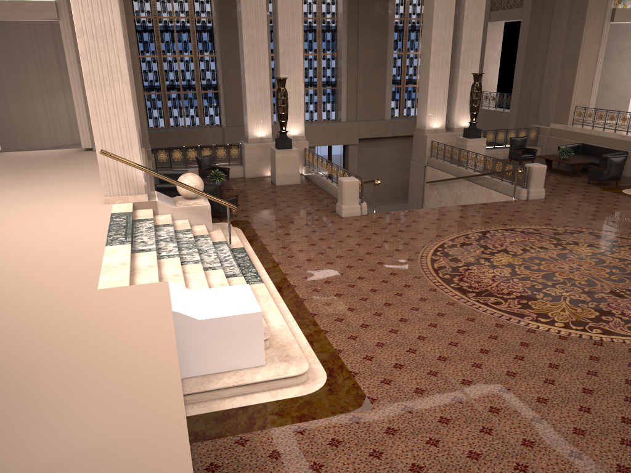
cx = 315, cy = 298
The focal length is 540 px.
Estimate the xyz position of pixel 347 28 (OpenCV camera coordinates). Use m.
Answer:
(1.32, -11.00, 22.10)

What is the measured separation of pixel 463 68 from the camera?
17.1 m

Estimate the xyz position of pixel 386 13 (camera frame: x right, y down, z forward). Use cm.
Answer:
(292, -1170, 2224)

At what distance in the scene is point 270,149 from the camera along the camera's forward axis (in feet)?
50.6

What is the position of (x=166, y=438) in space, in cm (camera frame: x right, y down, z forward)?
(-100, 94, 364)

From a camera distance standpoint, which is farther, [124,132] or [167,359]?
[124,132]

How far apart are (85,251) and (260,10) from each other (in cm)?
1067

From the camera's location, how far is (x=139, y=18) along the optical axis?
2039cm

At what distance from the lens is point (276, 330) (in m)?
6.84

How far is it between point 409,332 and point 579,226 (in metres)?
6.32

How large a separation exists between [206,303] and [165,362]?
1541 millimetres

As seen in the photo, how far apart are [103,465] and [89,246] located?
4716mm

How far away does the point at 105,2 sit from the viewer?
8385mm

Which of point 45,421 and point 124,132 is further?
point 124,132

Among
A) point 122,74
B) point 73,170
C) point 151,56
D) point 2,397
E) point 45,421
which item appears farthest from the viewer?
point 151,56

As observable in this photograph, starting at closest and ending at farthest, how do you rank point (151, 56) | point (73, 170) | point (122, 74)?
1. point (122, 74)
2. point (73, 170)
3. point (151, 56)

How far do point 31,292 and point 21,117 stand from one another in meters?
18.0

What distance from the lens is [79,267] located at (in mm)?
6648

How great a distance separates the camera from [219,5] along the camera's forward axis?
20407mm

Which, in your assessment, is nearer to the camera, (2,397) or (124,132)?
(2,397)

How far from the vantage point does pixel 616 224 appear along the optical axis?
11.4m

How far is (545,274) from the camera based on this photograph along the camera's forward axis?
8865 millimetres

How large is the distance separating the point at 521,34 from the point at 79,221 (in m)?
18.0
